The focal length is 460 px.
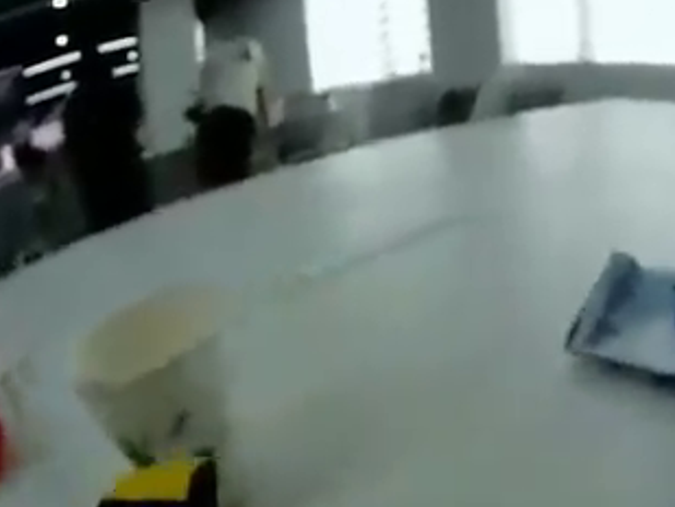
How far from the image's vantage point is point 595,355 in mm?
196

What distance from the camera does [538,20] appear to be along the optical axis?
229.4 cm

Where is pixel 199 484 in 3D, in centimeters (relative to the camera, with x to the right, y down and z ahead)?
(-3.5, 5.1, 9.5)

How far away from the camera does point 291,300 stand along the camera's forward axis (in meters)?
0.361

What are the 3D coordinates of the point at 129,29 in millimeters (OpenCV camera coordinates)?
(-2817, -2696, 4944)

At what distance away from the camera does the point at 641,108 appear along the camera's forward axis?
1.279 m

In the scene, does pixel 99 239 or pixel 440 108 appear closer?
pixel 99 239

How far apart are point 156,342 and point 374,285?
206mm

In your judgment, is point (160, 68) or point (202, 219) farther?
point (160, 68)

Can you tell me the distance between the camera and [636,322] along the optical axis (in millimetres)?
211

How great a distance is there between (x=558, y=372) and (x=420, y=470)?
0.090m

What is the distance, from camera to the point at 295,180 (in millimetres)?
869

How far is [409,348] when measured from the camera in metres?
0.263

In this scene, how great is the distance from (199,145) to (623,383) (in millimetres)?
2998

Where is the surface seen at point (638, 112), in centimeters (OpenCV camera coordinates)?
(88.7, -45.3, 114.9)

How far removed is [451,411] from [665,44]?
2417 mm

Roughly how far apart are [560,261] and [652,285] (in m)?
0.092

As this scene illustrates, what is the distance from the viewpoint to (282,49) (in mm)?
4742

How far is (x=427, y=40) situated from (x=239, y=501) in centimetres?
337.8

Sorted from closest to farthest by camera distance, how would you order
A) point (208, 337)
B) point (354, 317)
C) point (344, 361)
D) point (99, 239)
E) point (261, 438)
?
point (208, 337) < point (261, 438) < point (344, 361) < point (354, 317) < point (99, 239)

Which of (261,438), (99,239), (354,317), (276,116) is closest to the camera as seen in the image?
(261,438)

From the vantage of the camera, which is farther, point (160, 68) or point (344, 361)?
point (160, 68)

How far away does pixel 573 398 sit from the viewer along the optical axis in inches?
7.35
